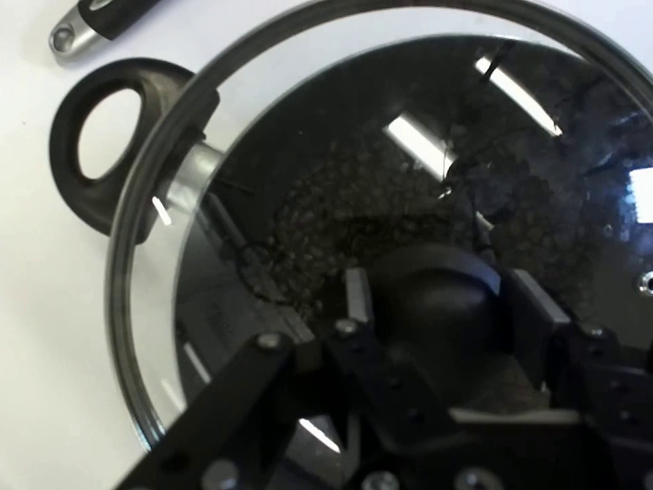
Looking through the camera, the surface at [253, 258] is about 218 mm away.
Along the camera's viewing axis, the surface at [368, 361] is 110 mm out.
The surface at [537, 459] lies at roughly 87 mm from the camera.
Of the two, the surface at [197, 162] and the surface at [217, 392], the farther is the surface at [197, 162].
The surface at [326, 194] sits 215 mm from the camera.
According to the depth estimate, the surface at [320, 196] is 216 mm from the camera.
